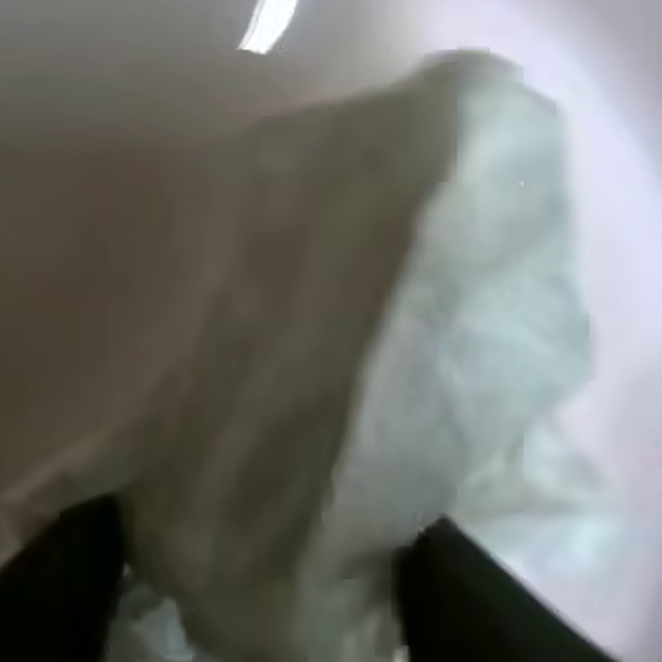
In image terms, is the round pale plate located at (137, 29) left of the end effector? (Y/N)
Y
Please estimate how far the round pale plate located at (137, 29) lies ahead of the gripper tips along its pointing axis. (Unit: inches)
0.7 in
